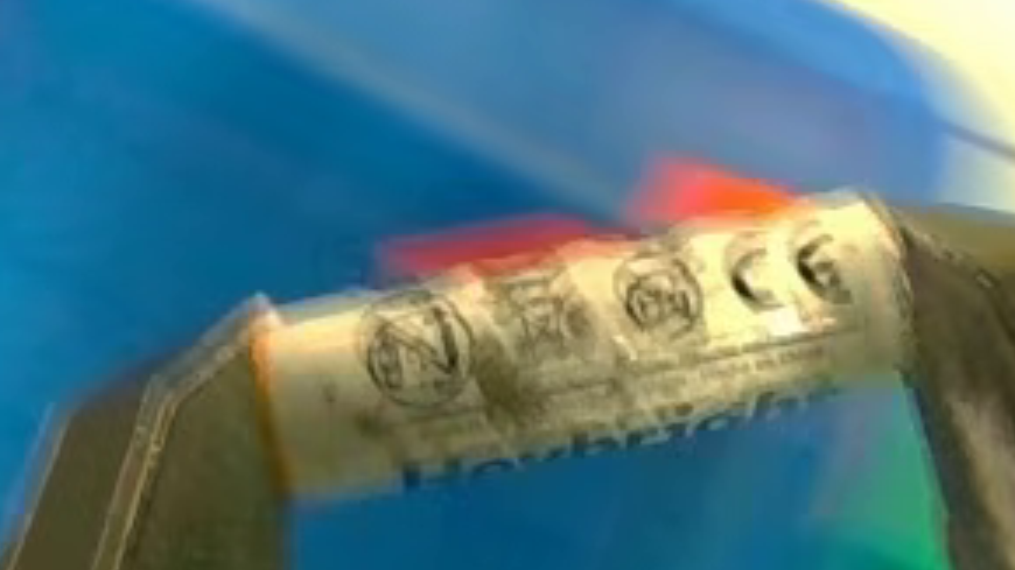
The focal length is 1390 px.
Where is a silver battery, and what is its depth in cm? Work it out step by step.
Location: (561, 351)
Opposite edges: (567, 248), (603, 441)
Apparent span = sqrt((603 - 567)**2 + (441 - 248)**2) = 196 px
Actual span ~ 1.4 cm
Distance = focal length * actual span / apparent span = 1390 * 1.4 / 196 = 9.9 cm
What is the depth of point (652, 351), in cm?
9.9
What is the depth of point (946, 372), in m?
0.09
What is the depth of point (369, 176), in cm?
21.3
